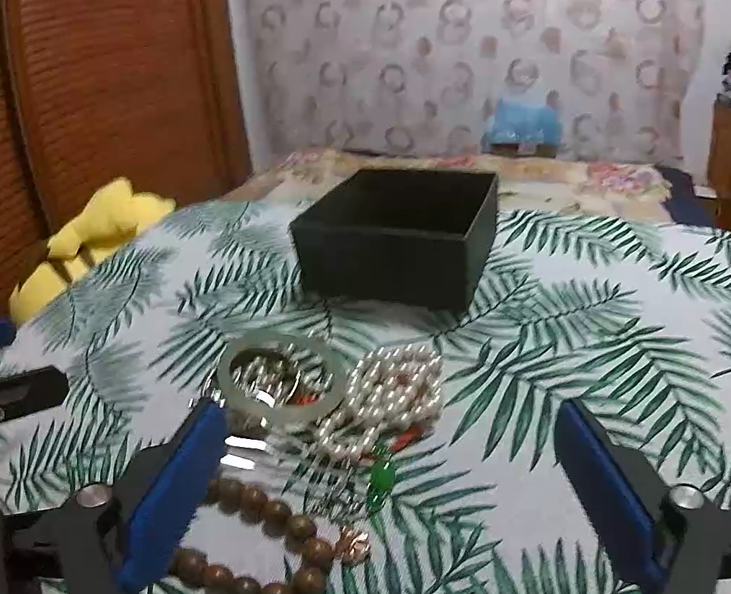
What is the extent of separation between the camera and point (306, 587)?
0.146m

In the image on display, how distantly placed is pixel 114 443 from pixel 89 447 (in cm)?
2.0

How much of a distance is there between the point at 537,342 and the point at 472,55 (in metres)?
2.015

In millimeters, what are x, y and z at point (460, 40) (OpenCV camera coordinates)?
(436, -1214, 1824)

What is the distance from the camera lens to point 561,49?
1.688 m

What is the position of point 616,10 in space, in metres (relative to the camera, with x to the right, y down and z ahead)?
(1.121, -1.303, 1.470)

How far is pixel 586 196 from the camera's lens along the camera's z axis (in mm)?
1152

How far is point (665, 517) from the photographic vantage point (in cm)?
6.1

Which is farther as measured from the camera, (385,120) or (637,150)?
(385,120)

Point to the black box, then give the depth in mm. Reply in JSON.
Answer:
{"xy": [393, 261], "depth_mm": 290}

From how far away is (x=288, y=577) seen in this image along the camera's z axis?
6.20 inches

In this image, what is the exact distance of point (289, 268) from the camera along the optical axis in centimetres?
37.7

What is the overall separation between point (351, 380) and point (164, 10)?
4.436 ft

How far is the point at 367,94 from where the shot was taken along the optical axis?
210.5 centimetres

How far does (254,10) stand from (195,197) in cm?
138.3

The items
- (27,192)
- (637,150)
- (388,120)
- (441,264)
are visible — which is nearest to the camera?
(441,264)

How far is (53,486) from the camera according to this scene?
199mm
